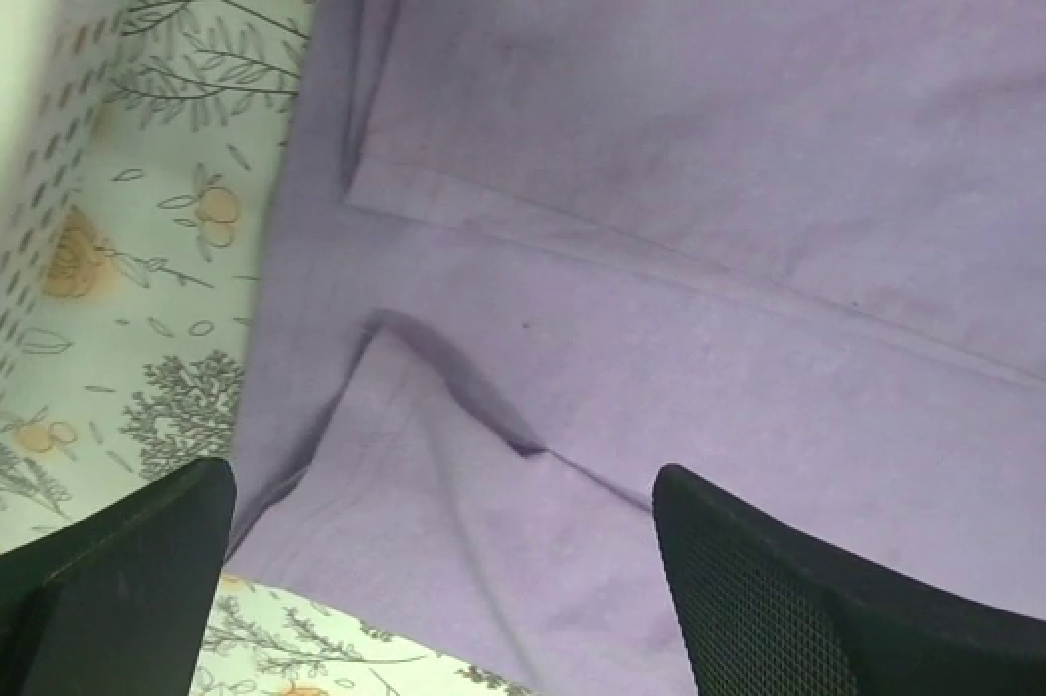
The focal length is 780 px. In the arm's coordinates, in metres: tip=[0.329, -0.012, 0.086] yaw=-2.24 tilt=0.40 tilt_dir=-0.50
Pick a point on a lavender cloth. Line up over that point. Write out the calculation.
Lavender cloth: pixel (828, 100)
Where the gripper would land: (458, 331)
Offset right in the image ≈ 0.083 m
Offset up in the image ≈ 0.062 m
Image right, in the arm's axes = (cos(yaw), sin(yaw)) = (cos(-2.24), sin(-2.24)) = (-0.620, -0.784)
Image up, in the arm's axes = (-sin(yaw), cos(yaw)) = (0.784, -0.620)
Move = offset right · image right + offset up · image up = 0.083 · (-0.620, -0.784) + 0.062 · (0.784, -0.620) = (-0.003, -0.104) m
New position = tip + move = (0.329, -0.012) + (-0.003, -0.104) = (0.326, -0.116) m
Length of the move = √((-0.003)² + (-0.104)²) = 0.104 m
Lined up already (within 0.02 m)? 0.104 ≥ 0.02, so no
